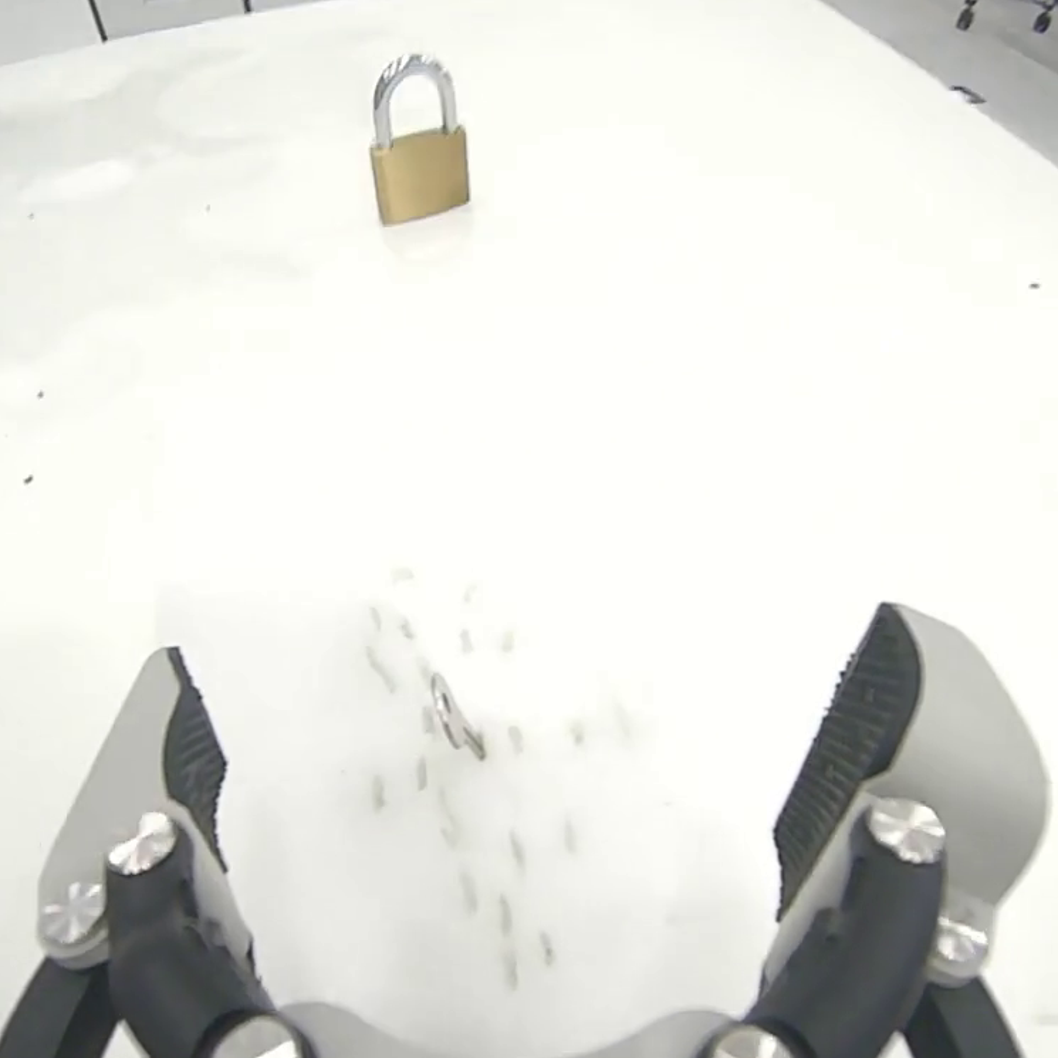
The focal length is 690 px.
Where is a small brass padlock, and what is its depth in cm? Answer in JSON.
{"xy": [419, 164], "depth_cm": 30.7}
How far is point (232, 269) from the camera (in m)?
0.309
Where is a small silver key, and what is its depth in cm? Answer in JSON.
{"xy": [457, 717], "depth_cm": 19.3}
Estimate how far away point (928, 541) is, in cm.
22.5
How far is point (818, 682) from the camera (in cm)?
19.9
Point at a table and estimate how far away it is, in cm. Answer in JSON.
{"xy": [842, 323], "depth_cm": 28.1}
